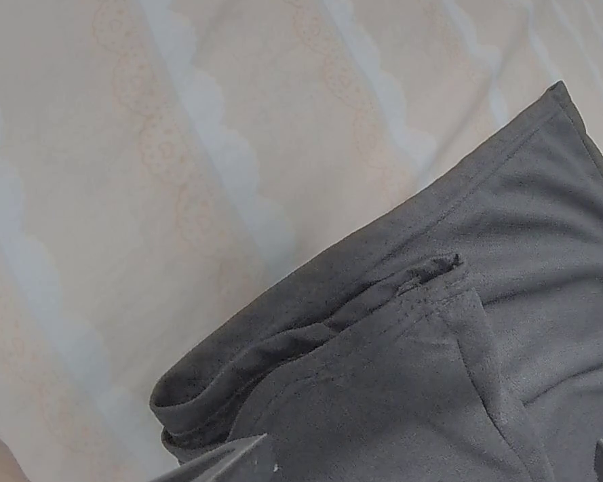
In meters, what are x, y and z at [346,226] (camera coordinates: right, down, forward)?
(0.018, -0.006, 0.145)

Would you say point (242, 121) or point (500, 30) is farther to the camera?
point (500, 30)

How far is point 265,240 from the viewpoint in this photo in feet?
0.45

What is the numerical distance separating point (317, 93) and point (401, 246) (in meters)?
0.07

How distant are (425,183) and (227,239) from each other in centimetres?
9.1

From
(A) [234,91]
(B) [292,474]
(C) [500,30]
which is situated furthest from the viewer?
(C) [500,30]

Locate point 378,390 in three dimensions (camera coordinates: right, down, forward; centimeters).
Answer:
(2.8, 5.9, 13.2)

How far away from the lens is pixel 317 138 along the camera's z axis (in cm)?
14.7

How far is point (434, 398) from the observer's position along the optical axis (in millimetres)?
136

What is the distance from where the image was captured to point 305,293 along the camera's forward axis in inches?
5.29

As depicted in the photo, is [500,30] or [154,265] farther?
[500,30]

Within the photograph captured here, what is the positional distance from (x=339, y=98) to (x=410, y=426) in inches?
5.70

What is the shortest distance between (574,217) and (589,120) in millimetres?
101

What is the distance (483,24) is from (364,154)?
0.14m

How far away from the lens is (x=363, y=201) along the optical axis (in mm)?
148

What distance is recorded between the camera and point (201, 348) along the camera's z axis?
123mm

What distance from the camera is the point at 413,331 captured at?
0.14m

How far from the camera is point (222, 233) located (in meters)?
0.13

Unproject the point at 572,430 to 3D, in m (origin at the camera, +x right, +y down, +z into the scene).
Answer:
(0.164, 0.122, 0.158)

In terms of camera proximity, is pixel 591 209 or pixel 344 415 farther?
pixel 591 209

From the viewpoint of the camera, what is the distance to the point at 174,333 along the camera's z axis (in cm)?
12.4

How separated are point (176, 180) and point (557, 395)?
0.22 metres

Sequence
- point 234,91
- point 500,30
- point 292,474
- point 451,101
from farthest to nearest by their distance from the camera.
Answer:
point 500,30 → point 451,101 → point 234,91 → point 292,474
